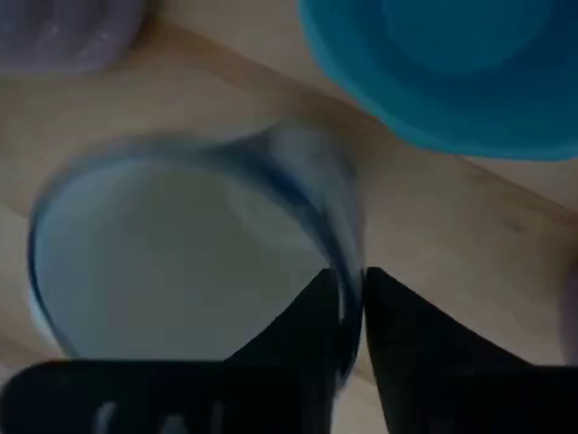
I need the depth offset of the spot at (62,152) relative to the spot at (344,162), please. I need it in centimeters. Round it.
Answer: The spot at (62,152) is farther by 4 cm.
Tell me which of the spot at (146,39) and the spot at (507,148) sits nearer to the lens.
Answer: I'd say the spot at (507,148).
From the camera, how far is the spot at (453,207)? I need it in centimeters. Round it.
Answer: It's 18 cm away.
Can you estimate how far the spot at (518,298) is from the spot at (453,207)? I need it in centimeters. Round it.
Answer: I'd say 6 cm.
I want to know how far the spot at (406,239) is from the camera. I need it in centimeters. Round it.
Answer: The camera is 19 cm from the spot at (406,239).
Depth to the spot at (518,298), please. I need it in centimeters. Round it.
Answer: Depth: 18 cm.
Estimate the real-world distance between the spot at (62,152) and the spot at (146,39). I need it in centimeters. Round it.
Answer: They're about 8 cm apart.
